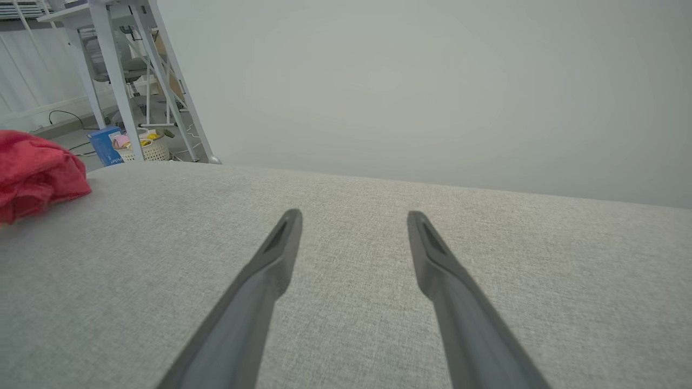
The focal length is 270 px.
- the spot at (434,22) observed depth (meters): 0.39
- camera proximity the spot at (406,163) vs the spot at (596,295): spot at (596,295)
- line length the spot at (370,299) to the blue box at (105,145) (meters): 1.85
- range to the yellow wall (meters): no yellow wall in view
